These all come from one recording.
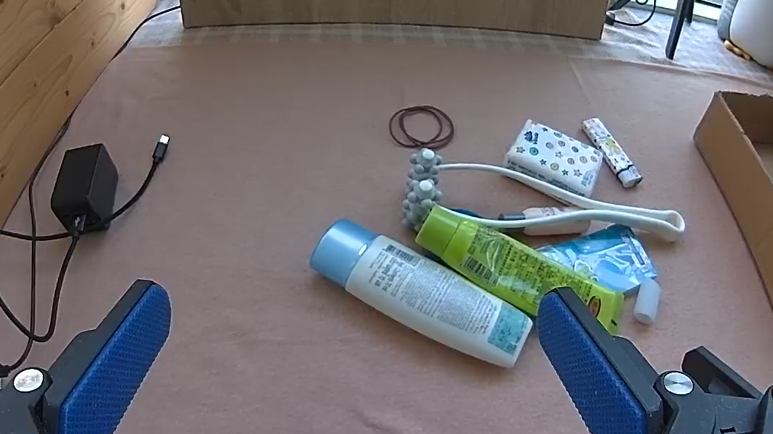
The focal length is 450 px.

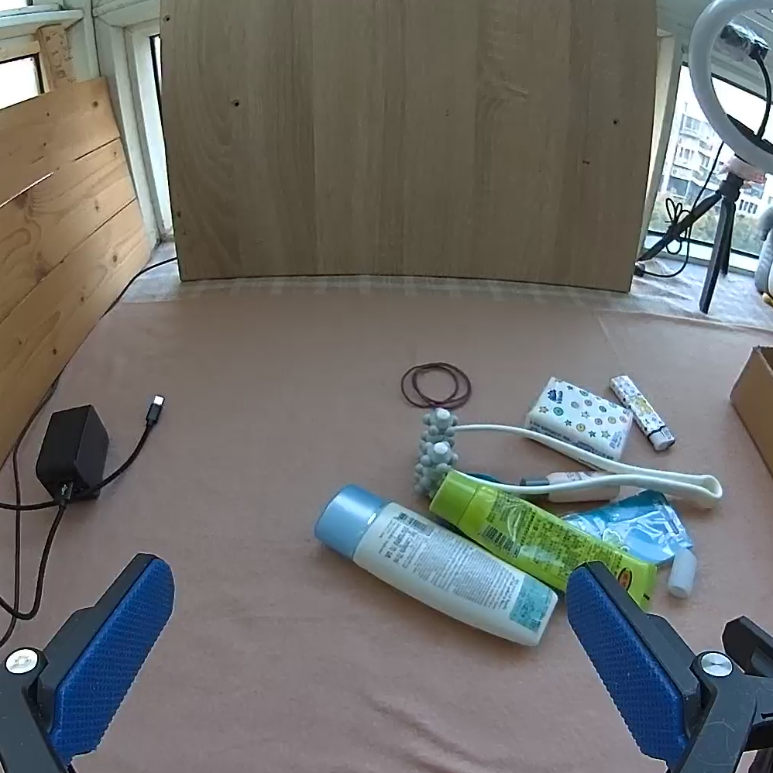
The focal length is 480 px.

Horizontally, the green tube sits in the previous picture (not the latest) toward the right.
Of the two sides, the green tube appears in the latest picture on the right.
